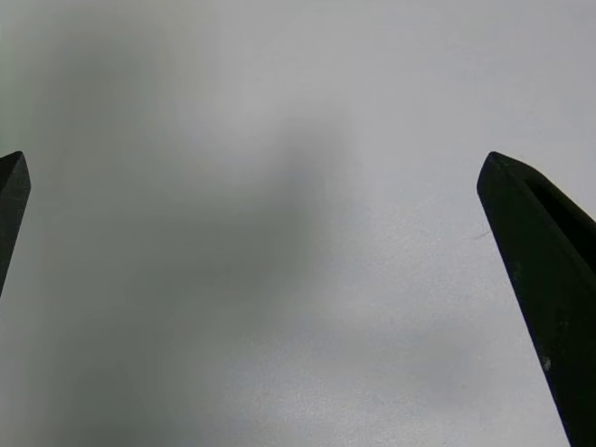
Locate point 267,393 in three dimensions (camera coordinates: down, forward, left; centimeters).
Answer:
(6.4, 22.5, 1.3)

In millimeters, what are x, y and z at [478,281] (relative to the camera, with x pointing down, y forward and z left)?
(22, 235, -66)

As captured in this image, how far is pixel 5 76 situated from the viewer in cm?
22.6

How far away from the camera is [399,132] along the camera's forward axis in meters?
0.238

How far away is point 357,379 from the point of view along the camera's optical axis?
229 mm

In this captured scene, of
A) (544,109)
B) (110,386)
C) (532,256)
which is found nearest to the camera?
(532,256)

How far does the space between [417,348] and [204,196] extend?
0.323 feet

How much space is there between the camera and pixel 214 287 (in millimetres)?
227

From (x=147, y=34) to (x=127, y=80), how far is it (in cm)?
2.1

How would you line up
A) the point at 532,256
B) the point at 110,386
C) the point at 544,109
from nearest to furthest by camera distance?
the point at 532,256 → the point at 110,386 → the point at 544,109

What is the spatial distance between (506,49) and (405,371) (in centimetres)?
13.2

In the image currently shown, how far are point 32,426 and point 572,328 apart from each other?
200 millimetres

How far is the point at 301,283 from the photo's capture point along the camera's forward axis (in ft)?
0.753

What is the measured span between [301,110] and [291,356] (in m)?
0.096

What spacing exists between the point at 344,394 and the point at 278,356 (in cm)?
2.8

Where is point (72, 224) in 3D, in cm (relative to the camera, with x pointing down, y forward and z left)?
(0.1, 22.4, 9.0)

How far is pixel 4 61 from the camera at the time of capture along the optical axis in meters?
0.226

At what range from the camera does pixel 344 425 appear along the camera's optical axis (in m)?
0.227

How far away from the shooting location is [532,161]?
9.49 inches

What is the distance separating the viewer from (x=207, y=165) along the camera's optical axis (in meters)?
0.230

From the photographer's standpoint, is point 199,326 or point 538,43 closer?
point 199,326

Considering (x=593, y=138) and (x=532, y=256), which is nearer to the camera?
(x=532, y=256)
